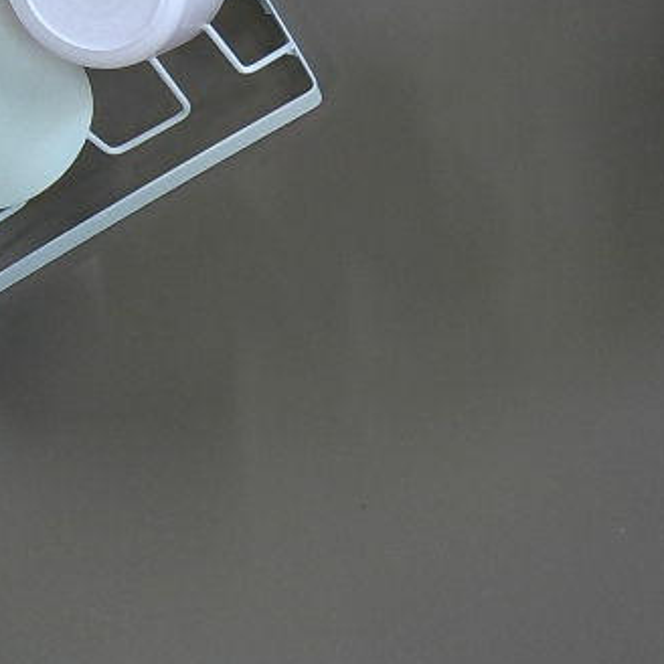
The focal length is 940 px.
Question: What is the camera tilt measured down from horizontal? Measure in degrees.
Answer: 75 degrees

